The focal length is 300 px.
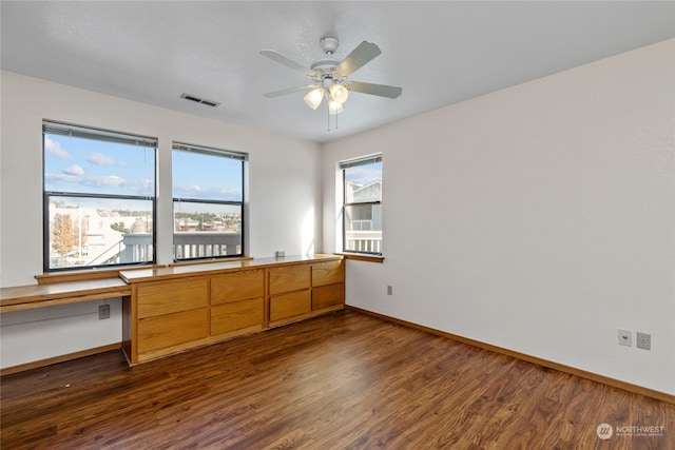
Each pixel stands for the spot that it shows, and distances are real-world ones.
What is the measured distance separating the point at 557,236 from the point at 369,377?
79.8 inches

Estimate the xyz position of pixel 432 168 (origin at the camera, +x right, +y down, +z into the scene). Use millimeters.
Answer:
(1111, -663, 3543)

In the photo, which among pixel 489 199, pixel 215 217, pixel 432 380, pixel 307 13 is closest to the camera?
pixel 307 13

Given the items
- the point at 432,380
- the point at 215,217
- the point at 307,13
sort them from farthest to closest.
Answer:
the point at 215,217
the point at 432,380
the point at 307,13

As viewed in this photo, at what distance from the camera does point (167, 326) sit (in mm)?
2891

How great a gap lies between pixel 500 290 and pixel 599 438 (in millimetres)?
1361

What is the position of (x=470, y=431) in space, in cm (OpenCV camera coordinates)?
(82, 126, 186)

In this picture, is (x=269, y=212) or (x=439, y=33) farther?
(x=269, y=212)

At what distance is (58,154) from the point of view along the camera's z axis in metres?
2.90

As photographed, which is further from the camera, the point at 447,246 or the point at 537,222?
the point at 447,246

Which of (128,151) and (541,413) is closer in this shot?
(541,413)

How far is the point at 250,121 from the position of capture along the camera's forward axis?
3883 millimetres

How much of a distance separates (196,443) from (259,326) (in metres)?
1.83

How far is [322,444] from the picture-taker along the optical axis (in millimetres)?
1746

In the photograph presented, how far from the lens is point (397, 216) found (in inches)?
154

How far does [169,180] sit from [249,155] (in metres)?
1.08

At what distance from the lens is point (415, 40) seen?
7.04 ft

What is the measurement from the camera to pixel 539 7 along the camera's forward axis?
183cm

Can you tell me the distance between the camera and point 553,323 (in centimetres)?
268

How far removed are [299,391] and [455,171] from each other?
2.65 m

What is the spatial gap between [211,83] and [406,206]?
98.5 inches

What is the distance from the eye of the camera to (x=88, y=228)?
3.05 meters

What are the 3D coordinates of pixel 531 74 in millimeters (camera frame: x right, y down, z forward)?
(1695, -1321, 2664)
